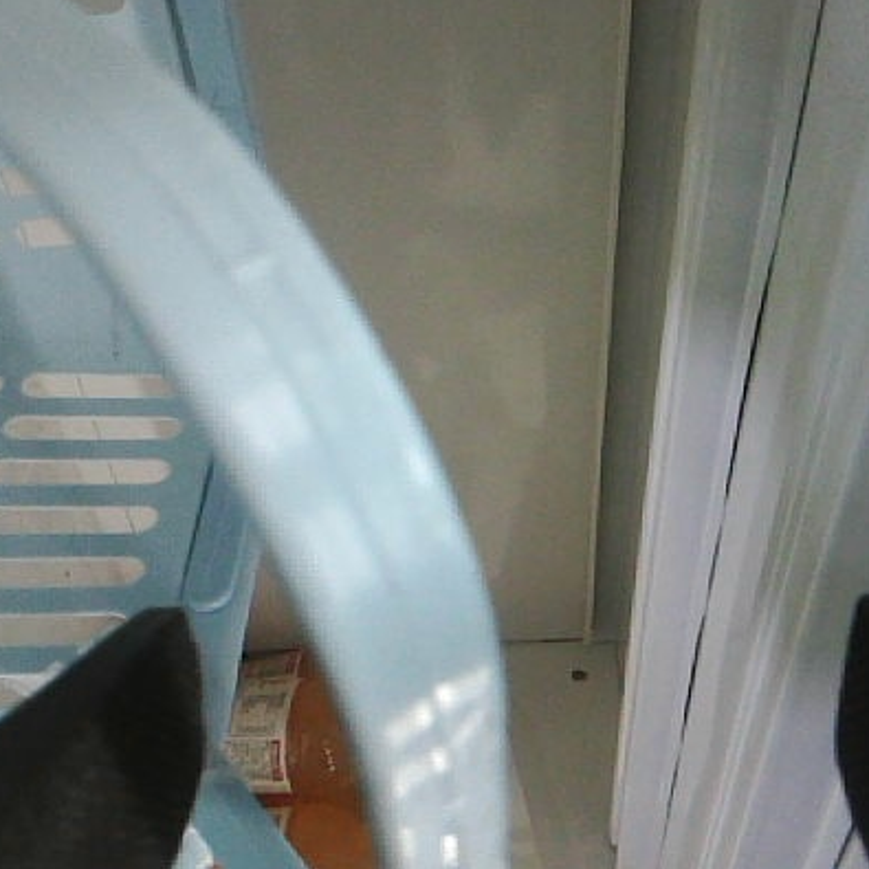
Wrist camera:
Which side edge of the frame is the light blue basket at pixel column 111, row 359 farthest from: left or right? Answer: right
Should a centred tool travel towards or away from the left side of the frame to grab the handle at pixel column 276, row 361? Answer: towards
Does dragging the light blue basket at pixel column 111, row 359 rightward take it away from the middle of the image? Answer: no
